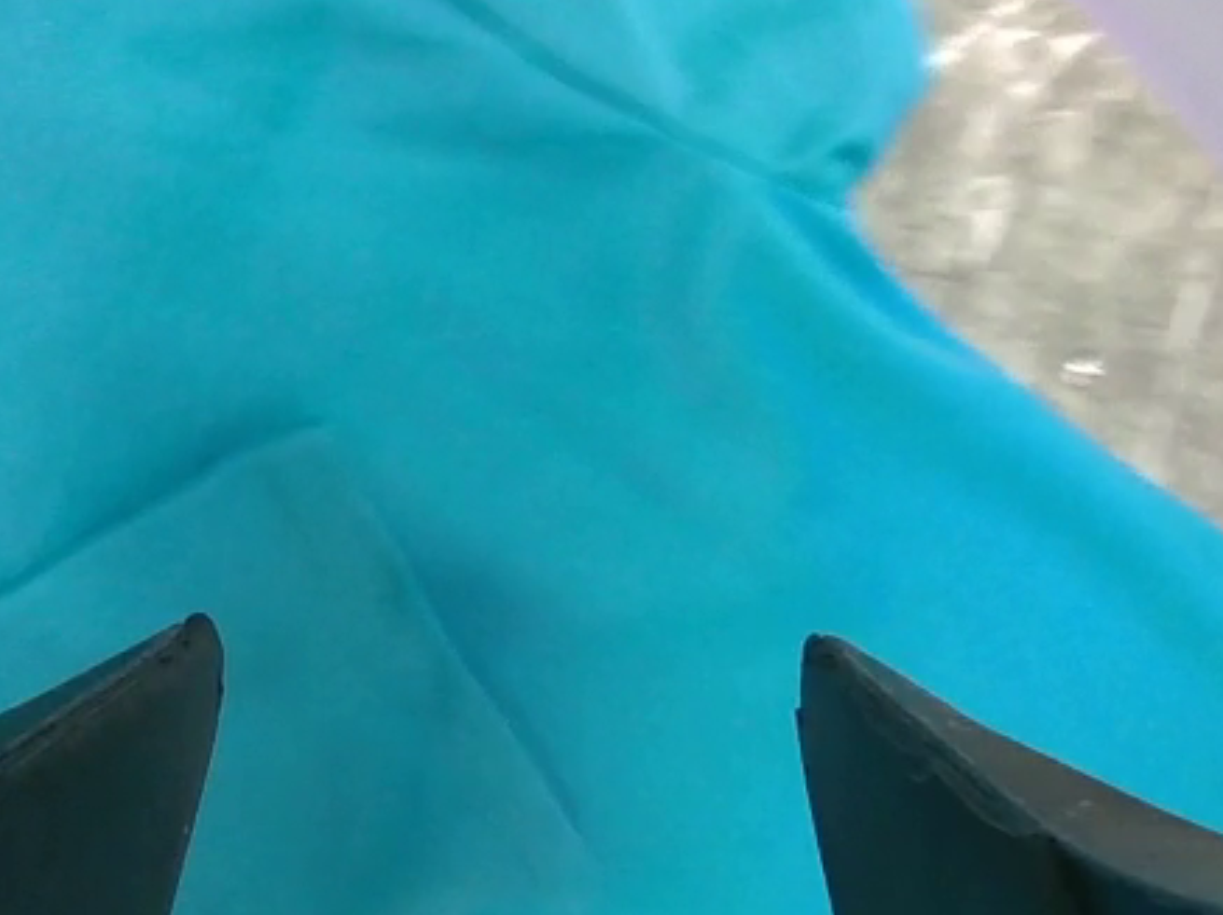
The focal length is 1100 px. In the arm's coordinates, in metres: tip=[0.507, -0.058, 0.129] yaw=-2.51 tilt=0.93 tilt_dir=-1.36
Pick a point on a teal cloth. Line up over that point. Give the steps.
Teal cloth: at (432, 166)
Going straight down, the gripper lands at: (297, 577)
Error right in the image: about 0.031 m
Error up in the image: about 0.093 m
Image right, in the arm's axes = (cos(yaw), sin(yaw)) = (cos(-2.51), sin(-2.51)) = (-0.807, -0.590)
Image up, in the arm's axes = (-sin(yaw), cos(yaw)) = (0.590, -0.807)
Move = error right * image right + error up * image up = 0.031 * (-0.807, -0.590) + 0.093 * (0.590, -0.807) = (0.030, -0.093) m
Goal = tip + move = (0.507, -0.058) + (0.030, -0.093) = (0.537, -0.151) m
Distance to move = sqrt(0.030^2 + (-0.093)^2) = 0.098 m
Lined up before moving (within 0.02 m)? 0.098 >= 0.02, so no
